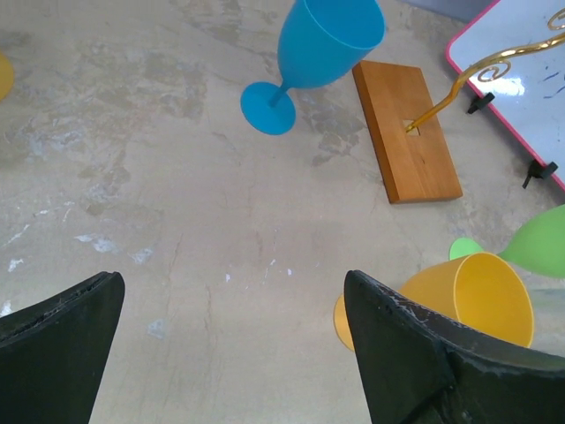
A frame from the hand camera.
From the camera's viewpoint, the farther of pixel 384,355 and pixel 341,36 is pixel 341,36.
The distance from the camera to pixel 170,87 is 42.4 cm.
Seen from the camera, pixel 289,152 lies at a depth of 46.8 cm.
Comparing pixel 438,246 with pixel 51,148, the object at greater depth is pixel 438,246.
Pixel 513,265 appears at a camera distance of 58.5 cm.
